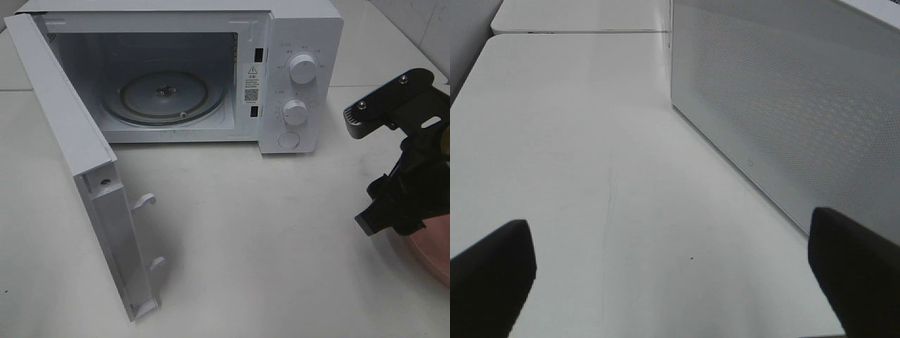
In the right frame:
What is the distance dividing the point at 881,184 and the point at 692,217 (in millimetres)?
167

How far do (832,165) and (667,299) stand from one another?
0.161 metres

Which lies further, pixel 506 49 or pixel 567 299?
pixel 506 49

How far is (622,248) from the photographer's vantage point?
0.369m

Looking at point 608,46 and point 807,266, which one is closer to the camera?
point 807,266

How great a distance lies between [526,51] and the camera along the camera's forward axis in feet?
1.941

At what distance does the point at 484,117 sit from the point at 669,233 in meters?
0.263

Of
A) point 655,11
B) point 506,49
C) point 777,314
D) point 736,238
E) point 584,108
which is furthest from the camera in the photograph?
point 655,11

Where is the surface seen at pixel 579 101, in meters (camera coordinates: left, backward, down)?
(0.113, -0.512, -0.078)

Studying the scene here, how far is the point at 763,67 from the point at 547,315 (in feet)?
0.829

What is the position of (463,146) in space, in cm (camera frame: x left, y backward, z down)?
(22.1, -45.3, -2.1)

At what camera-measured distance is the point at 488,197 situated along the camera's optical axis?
0.406 m

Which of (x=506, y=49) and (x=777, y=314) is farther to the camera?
(x=506, y=49)

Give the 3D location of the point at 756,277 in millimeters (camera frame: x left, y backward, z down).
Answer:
(-67, -351, 90)

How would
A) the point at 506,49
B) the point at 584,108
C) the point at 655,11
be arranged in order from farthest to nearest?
the point at 655,11
the point at 506,49
the point at 584,108

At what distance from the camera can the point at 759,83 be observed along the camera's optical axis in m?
0.349

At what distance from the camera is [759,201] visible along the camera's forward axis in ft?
1.335

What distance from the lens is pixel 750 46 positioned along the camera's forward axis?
341mm

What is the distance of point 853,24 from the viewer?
0.818 ft

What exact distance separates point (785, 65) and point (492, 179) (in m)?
0.294

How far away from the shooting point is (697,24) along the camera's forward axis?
1.318 ft

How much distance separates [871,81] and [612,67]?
377 mm

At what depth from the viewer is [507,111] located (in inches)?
19.51
